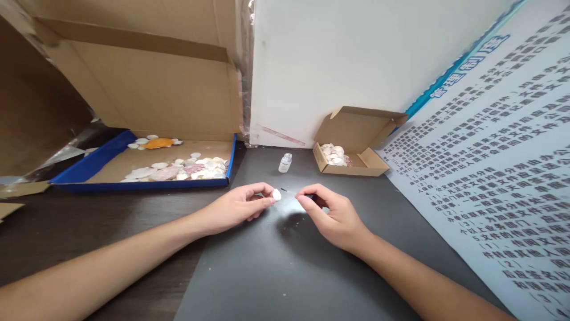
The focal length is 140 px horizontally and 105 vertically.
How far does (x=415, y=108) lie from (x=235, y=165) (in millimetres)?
495

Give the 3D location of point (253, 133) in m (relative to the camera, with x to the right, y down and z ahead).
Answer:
(-0.074, -0.092, 0.381)

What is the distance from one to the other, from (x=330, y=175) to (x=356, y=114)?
207 mm

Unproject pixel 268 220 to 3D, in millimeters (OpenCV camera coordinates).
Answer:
(-21, 142, 244)

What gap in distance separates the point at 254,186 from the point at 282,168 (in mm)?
121

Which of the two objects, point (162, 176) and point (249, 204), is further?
point (162, 176)

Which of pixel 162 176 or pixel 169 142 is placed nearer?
pixel 162 176

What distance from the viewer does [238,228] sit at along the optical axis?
230 millimetres

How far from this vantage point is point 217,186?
11.29 inches

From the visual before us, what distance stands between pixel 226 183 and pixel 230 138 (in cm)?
19.4

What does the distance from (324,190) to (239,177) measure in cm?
20.0

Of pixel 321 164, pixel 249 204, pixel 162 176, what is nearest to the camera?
pixel 249 204

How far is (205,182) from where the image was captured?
27.2cm

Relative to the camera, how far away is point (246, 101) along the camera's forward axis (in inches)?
12.46

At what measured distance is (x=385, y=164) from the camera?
377 millimetres

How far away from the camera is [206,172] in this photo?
0.278 metres

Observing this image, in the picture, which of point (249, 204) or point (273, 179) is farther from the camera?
point (273, 179)

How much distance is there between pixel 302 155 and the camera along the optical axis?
16.47 inches

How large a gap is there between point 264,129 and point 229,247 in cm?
32.7

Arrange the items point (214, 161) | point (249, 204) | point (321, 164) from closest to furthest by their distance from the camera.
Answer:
point (249, 204) < point (214, 161) < point (321, 164)

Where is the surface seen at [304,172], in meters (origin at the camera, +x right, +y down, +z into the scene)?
(0.061, 0.045, 0.361)

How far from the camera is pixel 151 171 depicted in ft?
0.944

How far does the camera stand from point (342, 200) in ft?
0.619
